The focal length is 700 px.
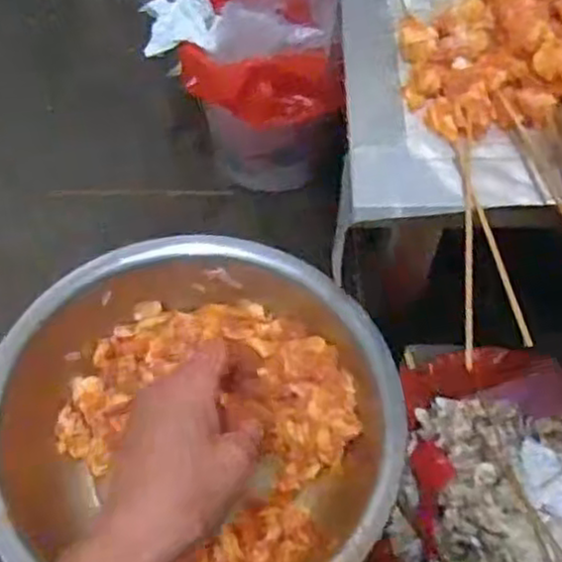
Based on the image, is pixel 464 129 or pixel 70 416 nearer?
pixel 464 129

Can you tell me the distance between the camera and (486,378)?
0.67 m

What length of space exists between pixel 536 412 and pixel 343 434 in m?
0.20

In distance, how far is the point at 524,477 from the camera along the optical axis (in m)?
0.62

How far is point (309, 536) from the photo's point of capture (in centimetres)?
56.0

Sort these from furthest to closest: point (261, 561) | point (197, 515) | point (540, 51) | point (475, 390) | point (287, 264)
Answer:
point (475, 390) → point (287, 264) → point (261, 561) → point (540, 51) → point (197, 515)

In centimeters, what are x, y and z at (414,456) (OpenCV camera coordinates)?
(12.3, 16.1, 66.0)

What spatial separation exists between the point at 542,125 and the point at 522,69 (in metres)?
0.04

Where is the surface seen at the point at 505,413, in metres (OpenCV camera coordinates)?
(0.206, 0.122, 0.659)

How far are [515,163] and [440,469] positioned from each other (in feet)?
1.03

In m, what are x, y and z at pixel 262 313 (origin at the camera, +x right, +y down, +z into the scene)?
(-0.017, 0.029, 0.628)

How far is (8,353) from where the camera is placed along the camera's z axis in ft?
1.81

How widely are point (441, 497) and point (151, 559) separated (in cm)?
37.4

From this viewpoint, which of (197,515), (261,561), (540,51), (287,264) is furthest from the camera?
(287,264)

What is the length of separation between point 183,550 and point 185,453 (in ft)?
0.15

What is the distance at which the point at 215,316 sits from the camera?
64.4 cm

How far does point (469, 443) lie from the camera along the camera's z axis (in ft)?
2.09

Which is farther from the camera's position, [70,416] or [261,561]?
[70,416]

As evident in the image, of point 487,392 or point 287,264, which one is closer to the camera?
point 287,264

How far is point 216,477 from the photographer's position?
14.00 inches

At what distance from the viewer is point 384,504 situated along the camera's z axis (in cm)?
51.1

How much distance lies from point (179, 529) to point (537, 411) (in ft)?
1.40

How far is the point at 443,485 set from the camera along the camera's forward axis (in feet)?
2.11
